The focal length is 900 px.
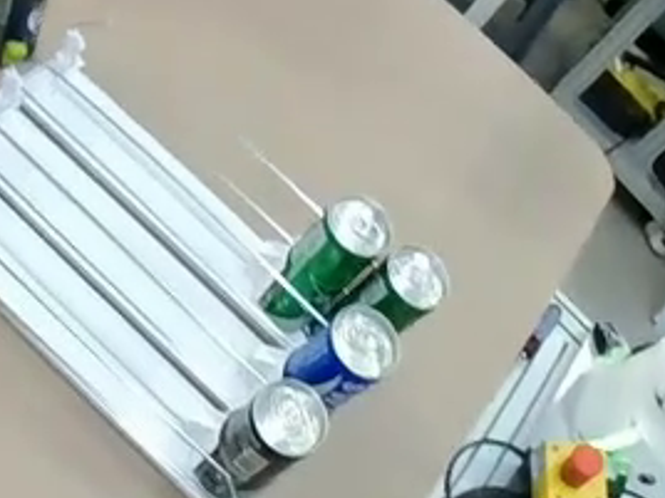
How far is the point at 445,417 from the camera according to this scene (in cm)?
77.1

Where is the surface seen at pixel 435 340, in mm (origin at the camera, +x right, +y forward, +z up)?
(94, 806, -81)

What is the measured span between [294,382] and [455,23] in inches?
25.16

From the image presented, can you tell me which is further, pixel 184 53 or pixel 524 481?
pixel 524 481

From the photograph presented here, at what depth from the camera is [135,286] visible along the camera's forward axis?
68.3 centimetres

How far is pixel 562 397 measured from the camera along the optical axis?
104.7 cm

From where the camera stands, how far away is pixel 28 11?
0.682 metres

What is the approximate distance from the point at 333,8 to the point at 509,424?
0.501 meters

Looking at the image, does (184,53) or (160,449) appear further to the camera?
(184,53)

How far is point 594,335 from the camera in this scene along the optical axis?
3.660ft

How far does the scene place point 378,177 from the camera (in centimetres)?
87.3

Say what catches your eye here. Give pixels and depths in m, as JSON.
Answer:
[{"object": "rack", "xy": [105, 236], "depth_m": 0.692}]

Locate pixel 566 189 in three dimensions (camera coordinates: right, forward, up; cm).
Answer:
(26.8, 100.7, 7.0)

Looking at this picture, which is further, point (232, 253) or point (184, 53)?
point (184, 53)

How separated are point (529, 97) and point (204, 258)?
516 millimetres

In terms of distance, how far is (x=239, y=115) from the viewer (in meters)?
0.829

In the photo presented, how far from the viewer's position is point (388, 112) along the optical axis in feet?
3.038

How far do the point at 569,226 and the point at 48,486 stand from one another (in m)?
0.633
